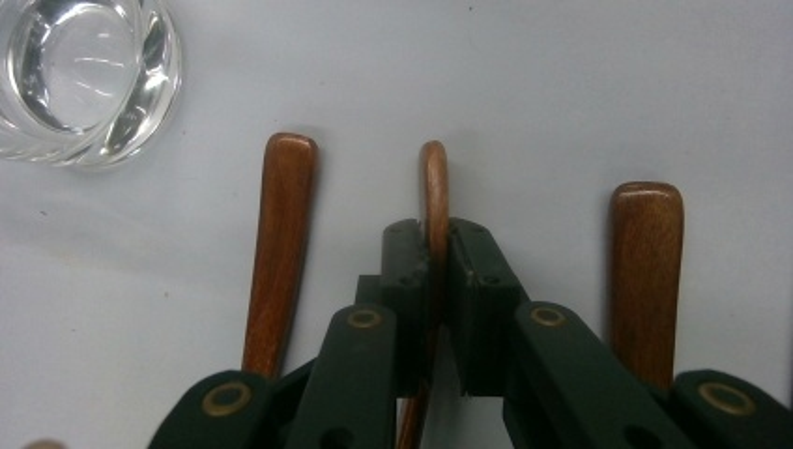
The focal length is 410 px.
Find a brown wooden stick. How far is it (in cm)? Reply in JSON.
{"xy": [290, 156], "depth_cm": 11.3}
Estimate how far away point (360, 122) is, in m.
0.117
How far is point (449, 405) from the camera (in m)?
0.111
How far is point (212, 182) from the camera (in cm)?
12.5
